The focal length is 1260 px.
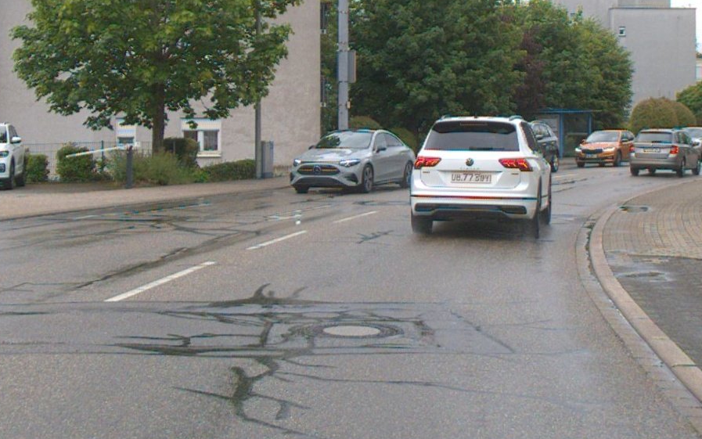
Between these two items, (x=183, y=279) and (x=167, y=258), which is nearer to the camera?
(x=183, y=279)

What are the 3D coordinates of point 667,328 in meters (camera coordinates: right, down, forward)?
(2.39, 0.78, 9.79)

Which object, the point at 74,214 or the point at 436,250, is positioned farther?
the point at 74,214

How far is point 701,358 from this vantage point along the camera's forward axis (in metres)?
8.73

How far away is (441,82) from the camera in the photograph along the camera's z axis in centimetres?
4939

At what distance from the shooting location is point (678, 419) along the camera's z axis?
7.06 m

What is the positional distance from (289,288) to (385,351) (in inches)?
131

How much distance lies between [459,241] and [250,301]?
252 inches

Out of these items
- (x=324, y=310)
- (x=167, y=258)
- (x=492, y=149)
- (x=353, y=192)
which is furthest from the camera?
(x=353, y=192)

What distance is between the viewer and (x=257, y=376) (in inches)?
306

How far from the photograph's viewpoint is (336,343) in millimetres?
9129

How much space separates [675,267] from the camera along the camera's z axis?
556 inches

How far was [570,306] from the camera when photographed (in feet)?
37.3

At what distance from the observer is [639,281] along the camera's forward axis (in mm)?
13035

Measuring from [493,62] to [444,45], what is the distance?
6.77ft

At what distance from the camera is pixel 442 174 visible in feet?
56.4

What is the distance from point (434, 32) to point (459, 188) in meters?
33.2

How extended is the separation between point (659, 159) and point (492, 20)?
13295 millimetres

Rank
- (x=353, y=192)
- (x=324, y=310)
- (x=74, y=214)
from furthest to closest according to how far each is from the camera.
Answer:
(x=353, y=192), (x=74, y=214), (x=324, y=310)

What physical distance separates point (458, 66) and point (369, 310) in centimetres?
3998

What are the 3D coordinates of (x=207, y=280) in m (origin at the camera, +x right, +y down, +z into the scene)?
(-1.41, 0.57, 12.40)

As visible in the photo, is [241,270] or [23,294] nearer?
[23,294]

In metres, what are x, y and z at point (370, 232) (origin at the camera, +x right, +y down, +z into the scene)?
(0.27, 0.18, 18.13)
